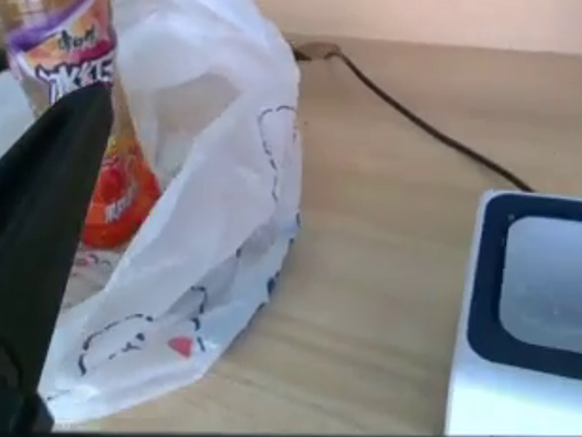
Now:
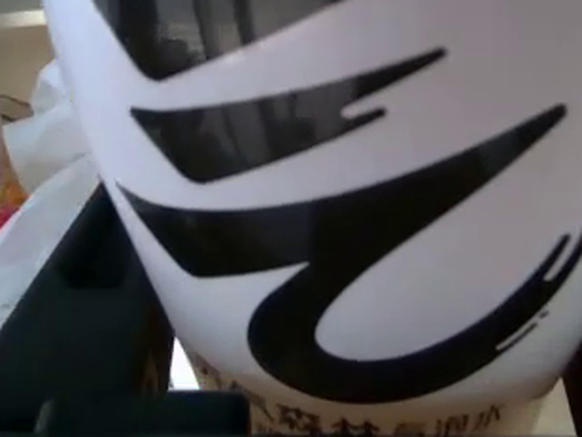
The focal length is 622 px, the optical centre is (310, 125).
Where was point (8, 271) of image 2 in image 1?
[175, 263]
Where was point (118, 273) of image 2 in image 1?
on the gripper
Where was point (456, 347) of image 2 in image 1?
out of view
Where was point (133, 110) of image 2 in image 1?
out of view
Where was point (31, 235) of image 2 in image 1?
[199, 209]
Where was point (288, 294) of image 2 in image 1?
out of view
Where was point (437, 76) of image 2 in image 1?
out of view
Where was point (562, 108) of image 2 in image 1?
out of view
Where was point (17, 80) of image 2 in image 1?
out of view
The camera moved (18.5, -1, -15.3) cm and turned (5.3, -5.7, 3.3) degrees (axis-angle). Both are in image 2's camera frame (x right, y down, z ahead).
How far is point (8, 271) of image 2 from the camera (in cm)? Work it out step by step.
Match in image 1: (175, 263)
Lens distortion: small
Corrected for the turn = (175, 263) rotated by (-5.3, 5.7, -3.3) degrees = (246, 328)
Parallax in x = 246 − 8 = 238 px
Pixels from centre = 246 − 310 = -64 px
Depth = (focal length × move right − pixels from centre × move ahead) / parallax = (622 × 18.5 − (-64) × (-15.3)) / 238 = (11507 − 979.2) / 238 = 10527.8 / 238 = 44.2 cm
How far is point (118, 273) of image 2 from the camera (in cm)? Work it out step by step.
Match in image 1: it moves with the camera, so can't triangulate
Depth by eye ≈ 8.5 cm
